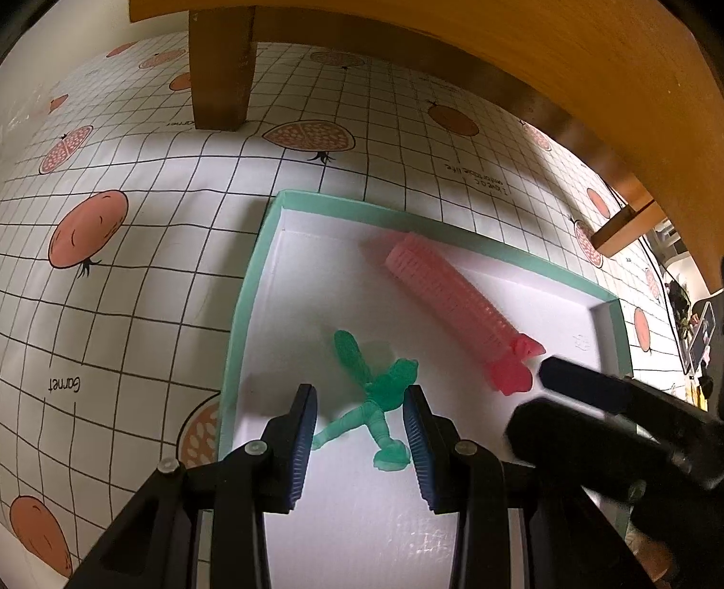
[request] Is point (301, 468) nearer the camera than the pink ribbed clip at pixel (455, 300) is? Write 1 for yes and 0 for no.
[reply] 1
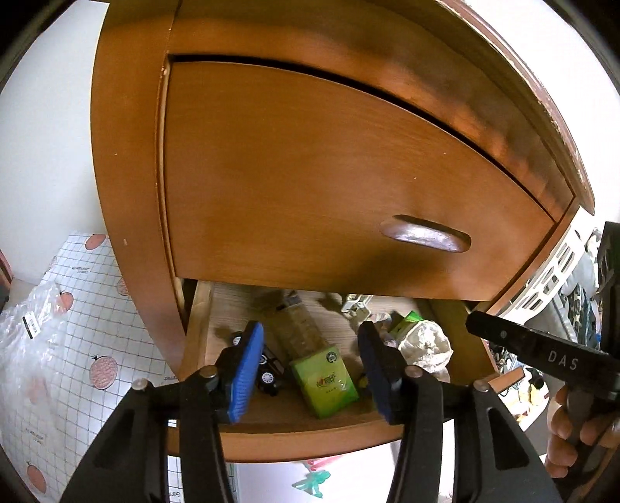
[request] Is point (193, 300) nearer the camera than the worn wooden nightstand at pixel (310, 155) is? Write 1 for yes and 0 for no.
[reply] 0
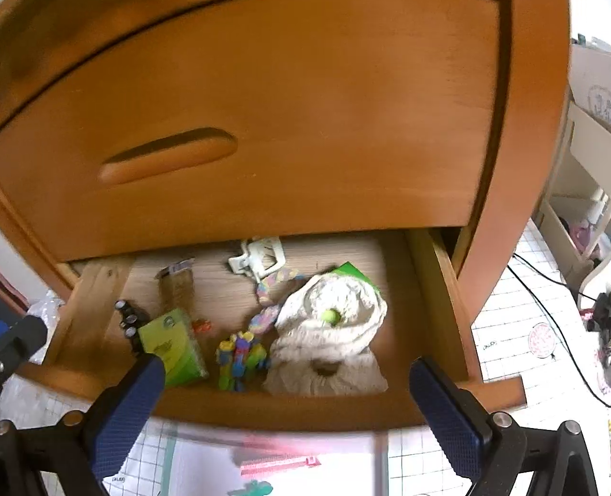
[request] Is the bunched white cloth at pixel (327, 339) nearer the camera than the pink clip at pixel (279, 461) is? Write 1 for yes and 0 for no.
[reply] 1
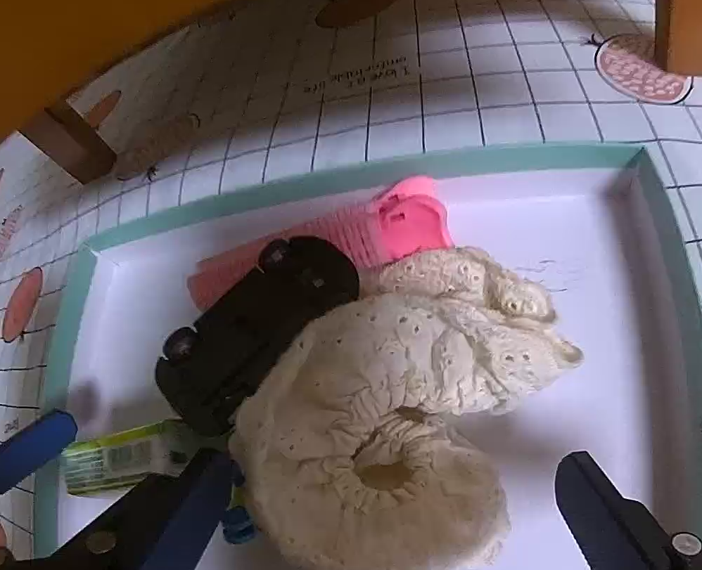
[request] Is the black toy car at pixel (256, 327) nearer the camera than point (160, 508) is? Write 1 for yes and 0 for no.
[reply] 0
